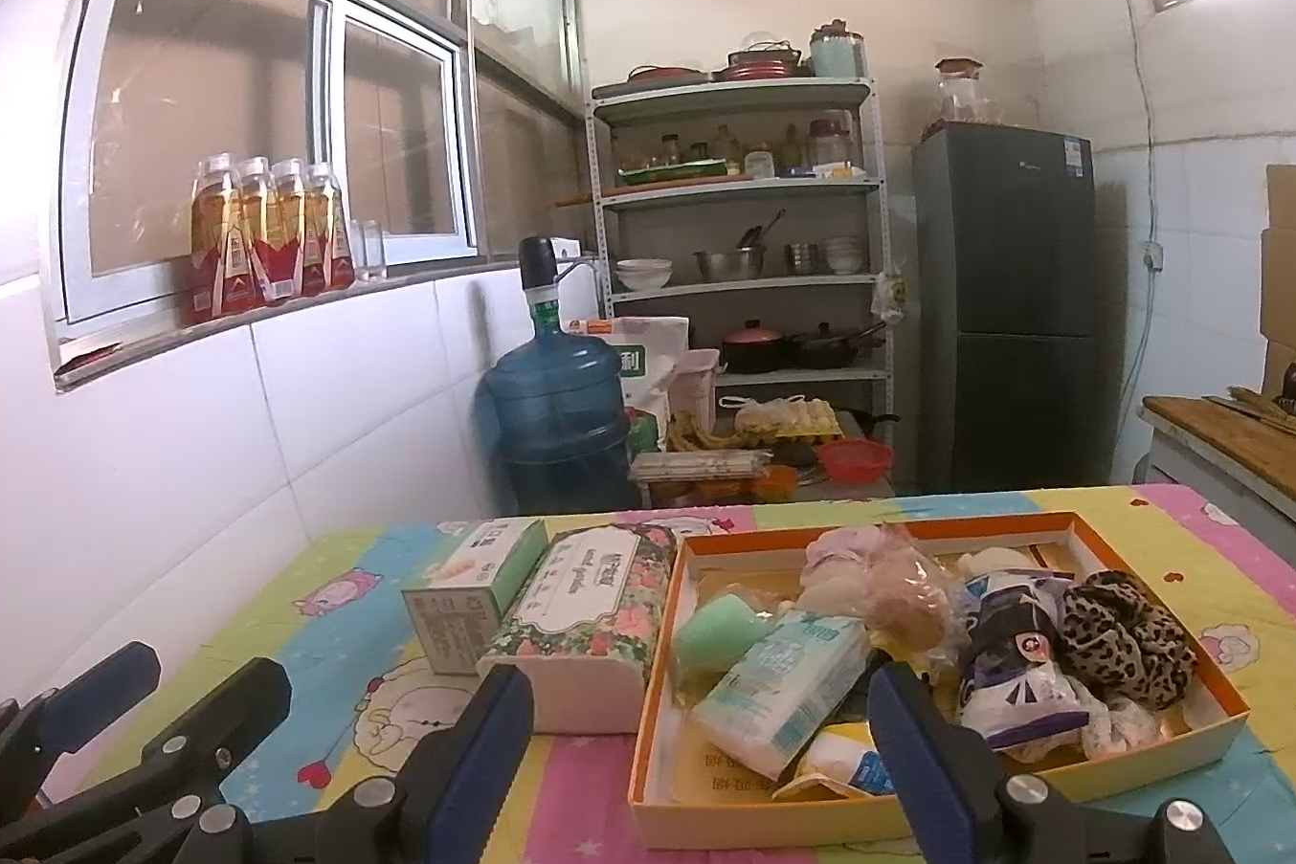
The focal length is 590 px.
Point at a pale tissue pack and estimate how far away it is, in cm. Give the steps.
Pixel: (784, 686)
Endpoints: (727, 755), (845, 615)
Apparent size = √((845 - 727)² + (755 - 615)²) = 183 px
Physical size ≈ 8.1 cm
Distance from the camera = focal length · physical size / apparent size = 590 · 8.1 / 183 = 26.1 cm
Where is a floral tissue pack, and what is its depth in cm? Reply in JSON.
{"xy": [590, 614], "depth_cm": 28.6}
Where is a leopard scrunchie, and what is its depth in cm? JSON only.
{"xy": [1128, 638], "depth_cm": 22.7}
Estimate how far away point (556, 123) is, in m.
1.82
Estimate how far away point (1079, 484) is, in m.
1.89
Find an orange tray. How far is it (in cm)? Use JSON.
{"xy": [792, 824], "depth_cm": 20.3}
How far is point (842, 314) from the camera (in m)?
2.16
